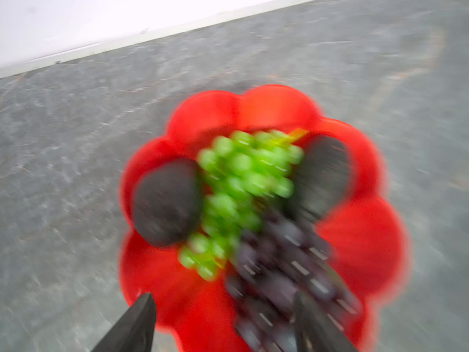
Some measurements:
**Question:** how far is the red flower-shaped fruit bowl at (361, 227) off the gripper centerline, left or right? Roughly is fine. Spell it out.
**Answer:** five inches to the right

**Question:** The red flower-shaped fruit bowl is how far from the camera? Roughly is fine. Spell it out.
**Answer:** seven inches

